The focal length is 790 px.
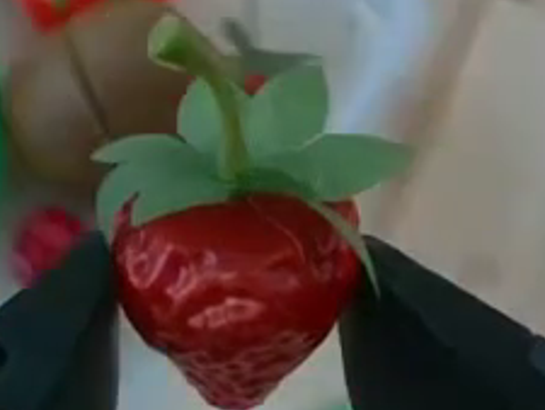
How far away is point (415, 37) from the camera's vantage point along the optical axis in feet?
1.10

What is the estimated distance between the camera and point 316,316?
9.2 centimetres

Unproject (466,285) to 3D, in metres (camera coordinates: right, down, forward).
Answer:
(0.068, 0.028, 0.301)

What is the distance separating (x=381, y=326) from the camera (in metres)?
0.09

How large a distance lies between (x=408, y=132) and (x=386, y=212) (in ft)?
0.12

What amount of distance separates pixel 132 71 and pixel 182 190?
0.13 meters

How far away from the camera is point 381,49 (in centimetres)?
33.1

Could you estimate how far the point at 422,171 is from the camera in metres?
0.31

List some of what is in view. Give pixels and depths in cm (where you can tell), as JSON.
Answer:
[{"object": "small red berry", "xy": [44, 243]}, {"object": "red strawberry", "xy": [233, 297], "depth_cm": 8.8}, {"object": "brown kiwi", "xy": [88, 88], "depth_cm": 22.1}]

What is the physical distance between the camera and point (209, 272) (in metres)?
0.09

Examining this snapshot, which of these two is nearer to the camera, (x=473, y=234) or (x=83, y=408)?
(x=83, y=408)

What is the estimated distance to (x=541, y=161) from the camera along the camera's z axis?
1.071 ft

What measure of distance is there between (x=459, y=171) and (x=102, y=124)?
0.15 m

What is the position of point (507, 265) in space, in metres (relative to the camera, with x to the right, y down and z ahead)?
(0.084, 0.021, 0.307)

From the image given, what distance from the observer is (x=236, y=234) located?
90 millimetres

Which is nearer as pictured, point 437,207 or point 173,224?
point 173,224

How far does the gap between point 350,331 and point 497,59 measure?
267 millimetres

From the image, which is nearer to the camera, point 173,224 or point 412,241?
point 173,224
